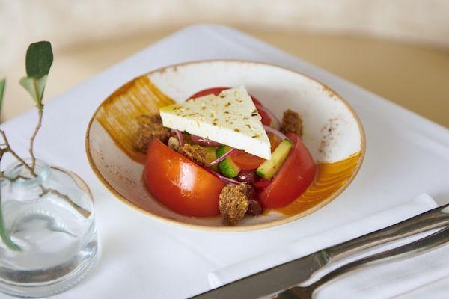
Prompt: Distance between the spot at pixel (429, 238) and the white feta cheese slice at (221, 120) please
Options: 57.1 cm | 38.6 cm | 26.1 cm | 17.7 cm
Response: 17.7 cm

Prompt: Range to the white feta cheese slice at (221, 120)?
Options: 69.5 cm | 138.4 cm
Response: 69.5 cm

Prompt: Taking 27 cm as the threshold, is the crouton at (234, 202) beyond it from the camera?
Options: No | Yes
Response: Yes

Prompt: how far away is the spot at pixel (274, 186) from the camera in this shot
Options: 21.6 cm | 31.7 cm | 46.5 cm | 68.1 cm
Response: 68.1 cm

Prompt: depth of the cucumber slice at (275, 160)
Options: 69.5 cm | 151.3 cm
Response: 69.5 cm

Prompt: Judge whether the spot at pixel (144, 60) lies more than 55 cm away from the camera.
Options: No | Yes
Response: Yes

